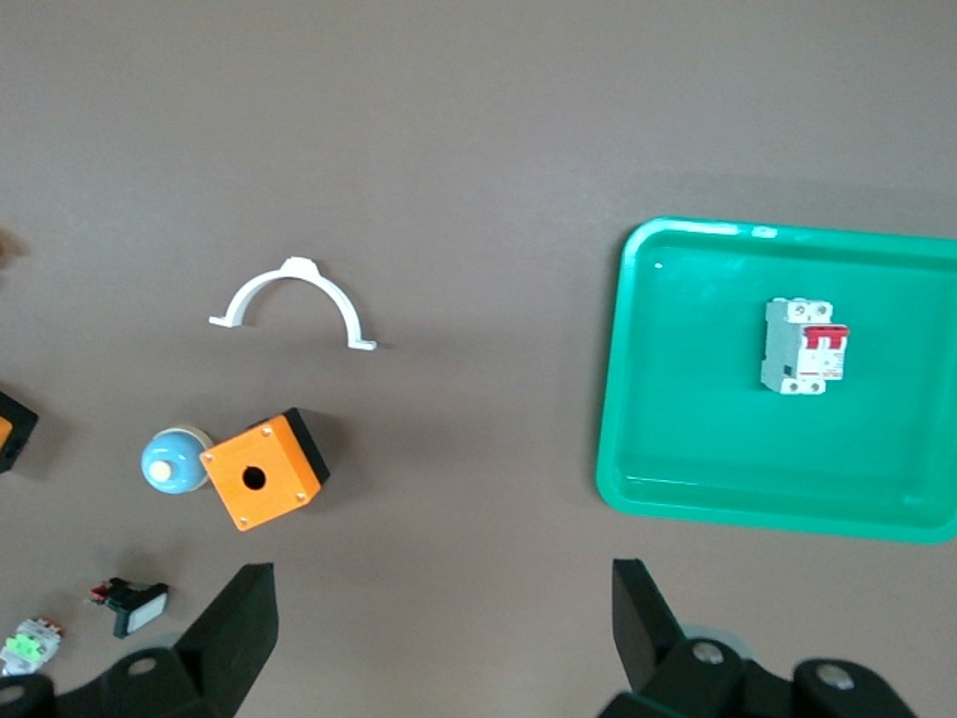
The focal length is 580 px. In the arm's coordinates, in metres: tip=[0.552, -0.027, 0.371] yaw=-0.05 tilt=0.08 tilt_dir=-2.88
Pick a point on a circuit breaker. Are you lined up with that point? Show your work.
Circuit breaker: pixel (805, 347)
Where the gripper would land: (496, 369)
Offset right in the image ~ 0.244 m
Offset up in the image ~ 0.027 m
Image right, in the arm's axes = (cos(yaw), sin(yaw)) = (cos(-0.05), sin(-0.05)) = (0.999, -0.050)
Image up, in the arm's axes = (-sin(yaw), cos(yaw)) = (0.050, 0.999)
Move = offset right * image right + offset up * image up = 0.244 * (0.999, -0.050) + 0.027 * (0.050, 0.999) = (0.245, 0.015) m
Goal = tip + move = (0.552, -0.027) + (0.245, 0.015) = (0.797, -0.012) m
Distance to move = sqrt(0.245**2 + 0.015**2) = 0.245 m
Lined up (within 0.02 m)? 0.245 >= 0.02, so no
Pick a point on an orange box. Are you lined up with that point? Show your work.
Orange box: pixel (266, 471)
Where the gripper would land: (496, 369)
Offset right in the image ~ -0.195 m
Offset up in the image ~ -0.079 m
Image right, in the arm's axes = (cos(yaw), sin(yaw)) = (cos(-0.05), sin(-0.05)) = (0.999, -0.050)
Image up, in the arm's axes = (-sin(yaw), cos(yaw)) = (0.050, 0.999)
Move = offset right * image right + offset up * image up = -0.195 * (0.999, -0.050) + (-0.079) * (0.050, 0.999) = (-0.199, -0.069) m
Goal = tip + move = (0.552, -0.027) + (-0.199, -0.069) = (0.353, -0.096) m
Distance to move = sqrt((-0.199)**2 + (-0.069)**2) = 0.211 m
Lined up (within 0.02 m)? 0.211 >= 0.02, so no
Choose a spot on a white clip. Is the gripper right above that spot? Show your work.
White clip: pixel (296, 268)
Where the gripper would land: (496, 369)
Offset right in the image ~ -0.177 m
Offset up in the image ~ 0.094 m
Image right, in the arm's axes = (cos(yaw), sin(yaw)) = (cos(-0.05), sin(-0.05)) = (0.999, -0.050)
Image up, in the arm's axes = (-sin(yaw), cos(yaw)) = (0.050, 0.999)
Move = offset right * image right + offset up * image up = -0.177 * (0.999, -0.050) + 0.094 * (0.050, 0.999) = (-0.172, 0.103) m
Goal = tip + move = (0.552, -0.027) + (-0.172, 0.103) = (0.380, 0.076) m
Distance to move = sqrt((-0.172)**2 + 0.103**2) = 0.200 m
Lined up (within 0.02 m)? 0.200 >= 0.02, so no
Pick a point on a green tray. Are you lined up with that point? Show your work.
Green tray: pixel (703, 445)
Where the gripper would land: (496, 369)
Offset right in the image ~ 0.192 m
Offset up in the image ~ -0.072 m
Image right, in the arm's axes = (cos(yaw), sin(yaw)) = (cos(-0.05), sin(-0.05)) = (0.999, -0.050)
Image up, in the arm's axes = (-sin(yaw), cos(yaw)) = (0.050, 0.999)
Move = offset right * image right + offset up * image up = 0.192 * (0.999, -0.050) + (-0.072) * (0.050, 0.999) = (0.188, -0.082) m
Goal = tip + move = (0.552, -0.027) + (0.188, -0.082) = (0.740, -0.109) m
Distance to move = sqrt(0.188**2 + (-0.082)**2) = 0.205 m
Lined up (within 0.02 m)? 0.205 >= 0.02, so no
